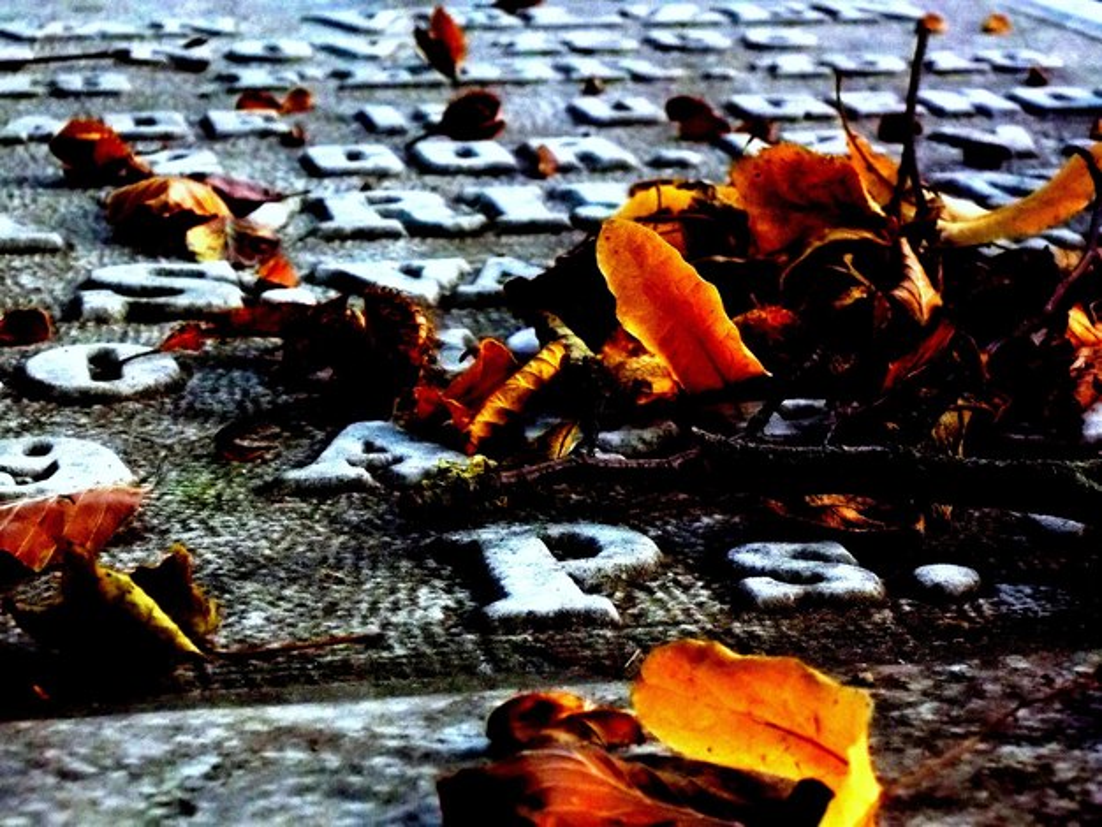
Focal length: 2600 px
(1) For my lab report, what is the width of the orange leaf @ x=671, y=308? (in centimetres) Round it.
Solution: 2
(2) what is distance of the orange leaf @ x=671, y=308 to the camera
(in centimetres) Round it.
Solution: 59
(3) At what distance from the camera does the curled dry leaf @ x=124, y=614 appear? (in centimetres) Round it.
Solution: 49
